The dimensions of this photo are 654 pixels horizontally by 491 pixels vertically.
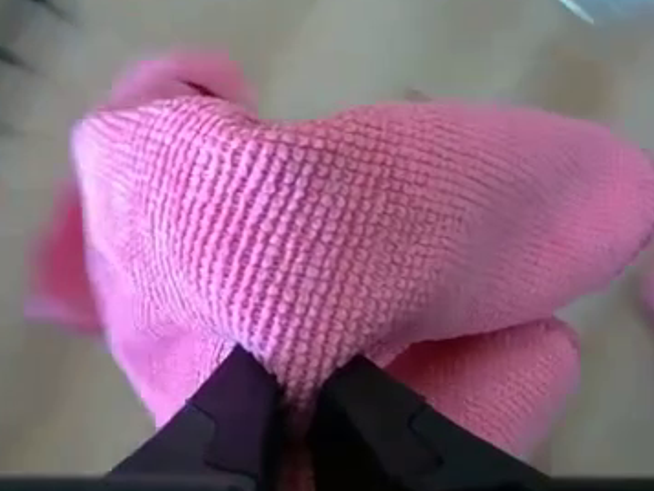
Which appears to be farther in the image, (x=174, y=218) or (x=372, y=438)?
(x=174, y=218)

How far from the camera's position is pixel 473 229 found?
102 millimetres

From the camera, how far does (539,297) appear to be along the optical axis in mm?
119

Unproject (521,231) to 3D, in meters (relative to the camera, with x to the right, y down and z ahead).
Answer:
(0.034, -0.002, 0.112)

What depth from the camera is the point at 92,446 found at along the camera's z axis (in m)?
0.265

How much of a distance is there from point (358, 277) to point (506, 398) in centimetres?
5.0

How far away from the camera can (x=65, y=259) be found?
250 millimetres

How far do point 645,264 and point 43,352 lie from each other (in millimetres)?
290

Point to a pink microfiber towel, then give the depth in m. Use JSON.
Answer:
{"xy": [378, 235], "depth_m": 0.091}

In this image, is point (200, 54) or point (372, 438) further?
point (200, 54)

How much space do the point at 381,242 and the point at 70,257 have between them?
0.201 metres

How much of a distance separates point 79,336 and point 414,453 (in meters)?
0.229

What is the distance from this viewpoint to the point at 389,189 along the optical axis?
9.2 centimetres

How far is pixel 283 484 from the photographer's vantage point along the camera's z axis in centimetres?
9.1

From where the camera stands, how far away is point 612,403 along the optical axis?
32.0 cm

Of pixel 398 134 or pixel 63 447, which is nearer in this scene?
pixel 398 134

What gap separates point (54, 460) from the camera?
26.2 cm

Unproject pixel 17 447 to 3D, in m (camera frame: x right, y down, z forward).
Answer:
(-0.144, 0.095, 0.257)
